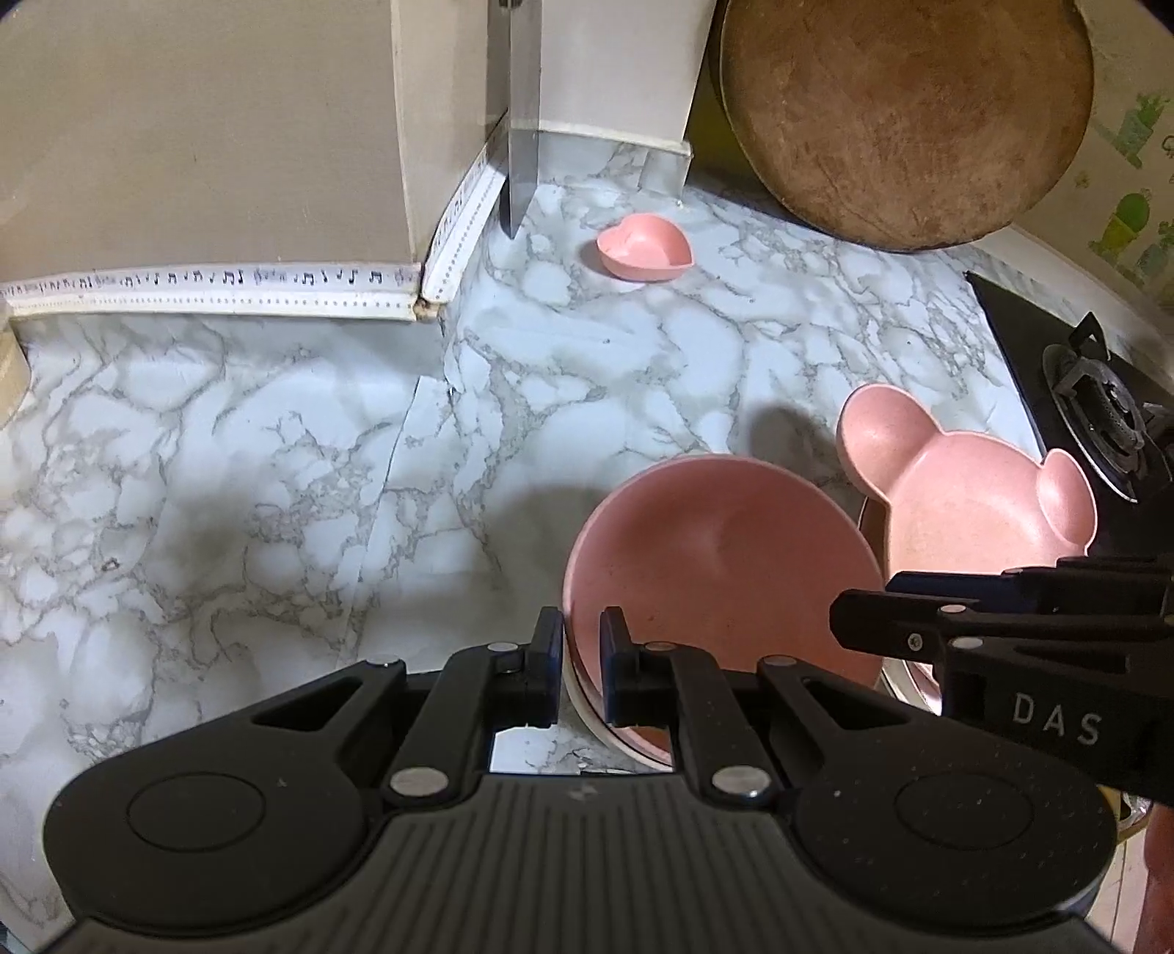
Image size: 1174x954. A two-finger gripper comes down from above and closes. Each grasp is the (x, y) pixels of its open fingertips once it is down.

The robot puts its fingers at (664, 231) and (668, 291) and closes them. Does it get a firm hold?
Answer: Yes

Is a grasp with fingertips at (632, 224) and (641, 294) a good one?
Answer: Yes

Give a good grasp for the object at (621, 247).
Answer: [[585, 244], [701, 272]]

